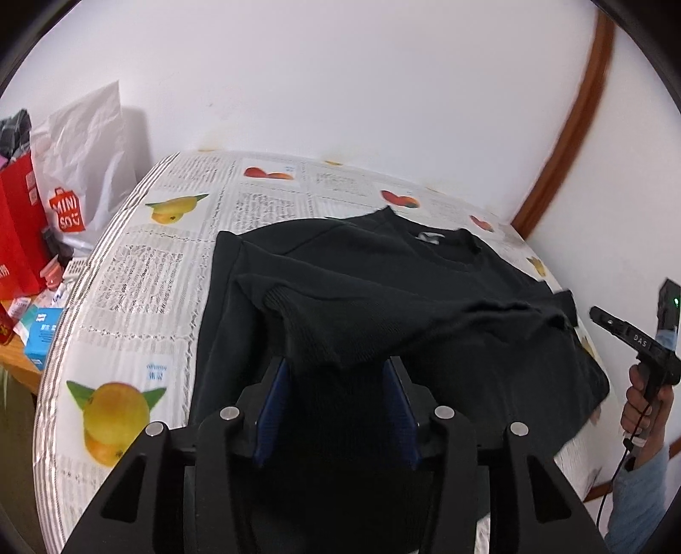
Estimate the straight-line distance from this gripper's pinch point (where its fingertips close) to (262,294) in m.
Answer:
0.063

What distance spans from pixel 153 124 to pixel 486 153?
2.418 ft

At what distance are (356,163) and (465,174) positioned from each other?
11.14 inches

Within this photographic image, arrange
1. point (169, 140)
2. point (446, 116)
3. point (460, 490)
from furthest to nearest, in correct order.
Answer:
point (446, 116)
point (169, 140)
point (460, 490)

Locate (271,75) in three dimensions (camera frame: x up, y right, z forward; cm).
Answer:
(37.6, -11.1, 32.3)

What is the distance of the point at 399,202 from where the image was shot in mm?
426

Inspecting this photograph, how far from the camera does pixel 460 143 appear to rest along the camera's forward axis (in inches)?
18.72

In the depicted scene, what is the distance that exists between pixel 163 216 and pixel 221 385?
227 millimetres

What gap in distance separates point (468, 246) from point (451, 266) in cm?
8.9

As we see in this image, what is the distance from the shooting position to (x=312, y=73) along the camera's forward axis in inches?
13.12

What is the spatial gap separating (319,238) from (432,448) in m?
0.228

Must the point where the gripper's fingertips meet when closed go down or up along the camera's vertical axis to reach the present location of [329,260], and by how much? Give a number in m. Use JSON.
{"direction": "up", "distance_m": 0.067}

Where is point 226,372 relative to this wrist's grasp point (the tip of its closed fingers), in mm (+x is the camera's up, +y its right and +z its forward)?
(-9, -62, 5)

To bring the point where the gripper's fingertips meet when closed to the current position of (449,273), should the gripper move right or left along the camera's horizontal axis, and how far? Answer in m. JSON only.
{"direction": "right", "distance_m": 0.143}

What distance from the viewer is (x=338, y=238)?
26.9 cm

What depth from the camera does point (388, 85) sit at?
0.367m

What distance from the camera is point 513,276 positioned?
0.351m

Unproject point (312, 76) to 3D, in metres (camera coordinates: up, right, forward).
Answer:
(0.379, -0.042, 0.338)

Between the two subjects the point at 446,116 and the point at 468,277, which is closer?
the point at 468,277

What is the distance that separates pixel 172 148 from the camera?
373 mm

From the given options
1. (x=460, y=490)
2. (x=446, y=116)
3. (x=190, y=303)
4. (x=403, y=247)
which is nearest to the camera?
(x=460, y=490)

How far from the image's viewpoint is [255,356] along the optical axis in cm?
14.9

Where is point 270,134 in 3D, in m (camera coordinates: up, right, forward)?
(0.297, -0.123, 0.411)

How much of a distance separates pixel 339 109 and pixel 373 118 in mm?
71

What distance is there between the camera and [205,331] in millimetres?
165

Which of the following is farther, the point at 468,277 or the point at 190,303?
the point at 468,277

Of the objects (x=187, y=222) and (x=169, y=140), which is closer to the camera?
(x=187, y=222)
